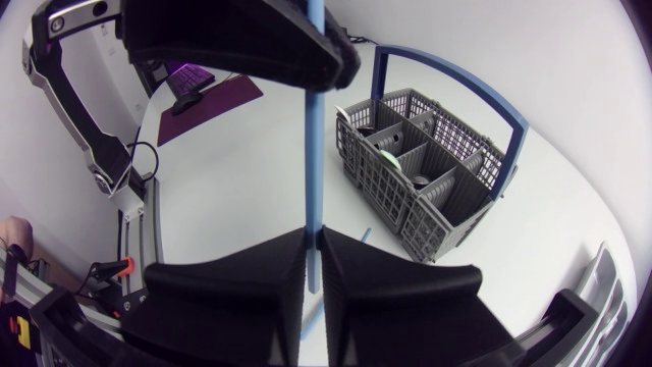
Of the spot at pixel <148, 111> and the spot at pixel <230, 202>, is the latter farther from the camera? no
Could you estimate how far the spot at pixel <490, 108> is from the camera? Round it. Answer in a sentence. That's 0.48m.
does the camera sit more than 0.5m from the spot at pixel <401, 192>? no
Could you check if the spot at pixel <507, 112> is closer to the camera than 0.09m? no
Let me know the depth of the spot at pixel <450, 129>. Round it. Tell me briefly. Estimated at 0.30m.
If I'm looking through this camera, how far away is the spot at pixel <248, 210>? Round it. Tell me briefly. Maybe 0.37m.
